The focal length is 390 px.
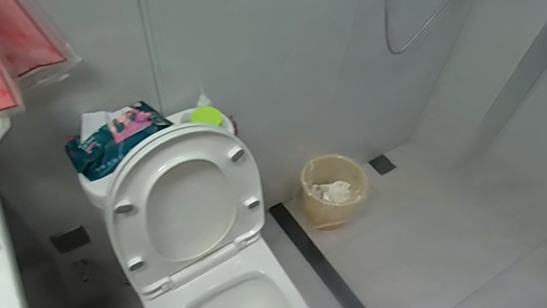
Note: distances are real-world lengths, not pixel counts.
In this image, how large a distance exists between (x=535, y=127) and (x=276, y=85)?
119.6 centimetres

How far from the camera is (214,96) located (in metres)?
1.063

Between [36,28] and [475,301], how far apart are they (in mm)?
1623

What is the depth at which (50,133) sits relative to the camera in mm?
833

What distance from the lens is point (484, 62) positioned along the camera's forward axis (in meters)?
1.561

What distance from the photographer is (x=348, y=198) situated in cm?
153.6

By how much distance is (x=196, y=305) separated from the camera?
1028 millimetres

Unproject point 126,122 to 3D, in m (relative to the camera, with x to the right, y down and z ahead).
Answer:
(-0.328, -0.070, 0.861)

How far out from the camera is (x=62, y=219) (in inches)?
41.45

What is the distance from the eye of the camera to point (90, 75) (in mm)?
786

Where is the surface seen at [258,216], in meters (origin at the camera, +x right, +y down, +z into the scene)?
(-0.041, 0.167, 1.037)

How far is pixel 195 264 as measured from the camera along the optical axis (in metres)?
1.027

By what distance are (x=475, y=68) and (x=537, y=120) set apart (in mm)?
374

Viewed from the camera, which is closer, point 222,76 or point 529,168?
point 222,76

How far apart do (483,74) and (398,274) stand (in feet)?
2.714

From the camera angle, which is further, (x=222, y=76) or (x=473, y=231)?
(x=473, y=231)

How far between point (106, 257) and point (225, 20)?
0.810 meters

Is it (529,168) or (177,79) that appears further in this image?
(529,168)

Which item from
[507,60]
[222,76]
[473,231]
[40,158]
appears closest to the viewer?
[40,158]

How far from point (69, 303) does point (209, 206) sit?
642 millimetres

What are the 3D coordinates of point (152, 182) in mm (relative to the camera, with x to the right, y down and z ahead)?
(-244, 59, 775)

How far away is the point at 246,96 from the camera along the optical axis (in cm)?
113.8

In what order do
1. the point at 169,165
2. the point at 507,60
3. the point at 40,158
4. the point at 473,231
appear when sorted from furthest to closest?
the point at 473,231 > the point at 507,60 > the point at 40,158 > the point at 169,165
